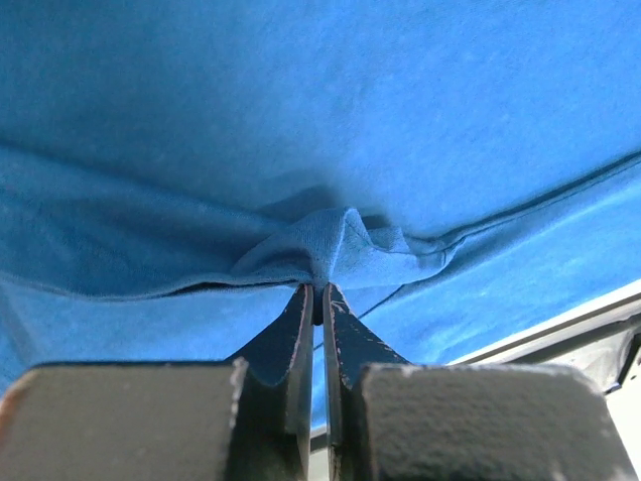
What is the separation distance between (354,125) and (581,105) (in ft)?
0.365

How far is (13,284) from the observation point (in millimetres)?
146

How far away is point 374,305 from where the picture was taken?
0.208m

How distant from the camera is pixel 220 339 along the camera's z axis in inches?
7.72

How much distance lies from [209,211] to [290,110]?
5.0 cm

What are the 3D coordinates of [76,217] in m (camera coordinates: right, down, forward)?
(-0.089, -0.008, 0.144)

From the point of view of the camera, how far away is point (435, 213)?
19.0 cm

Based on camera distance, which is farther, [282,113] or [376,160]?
[376,160]

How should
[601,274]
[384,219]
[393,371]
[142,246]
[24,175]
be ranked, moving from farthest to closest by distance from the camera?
[601,274]
[384,219]
[142,246]
[24,175]
[393,371]

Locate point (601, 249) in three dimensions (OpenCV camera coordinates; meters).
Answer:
(0.176, 0.006, 0.244)

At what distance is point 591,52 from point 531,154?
46 mm

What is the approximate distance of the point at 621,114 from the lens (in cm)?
19.0

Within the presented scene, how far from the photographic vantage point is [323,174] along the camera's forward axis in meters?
0.162

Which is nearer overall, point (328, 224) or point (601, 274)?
point (328, 224)

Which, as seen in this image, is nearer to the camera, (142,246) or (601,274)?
(142,246)

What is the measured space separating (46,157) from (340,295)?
0.353 feet

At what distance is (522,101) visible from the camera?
171 mm

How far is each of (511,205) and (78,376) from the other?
209mm

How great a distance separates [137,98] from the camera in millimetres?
128

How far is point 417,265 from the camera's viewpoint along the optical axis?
0.192 meters

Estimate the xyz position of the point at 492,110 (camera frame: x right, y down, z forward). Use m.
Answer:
(0.074, -0.056, 0.169)

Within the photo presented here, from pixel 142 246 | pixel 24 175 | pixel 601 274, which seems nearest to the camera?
pixel 24 175
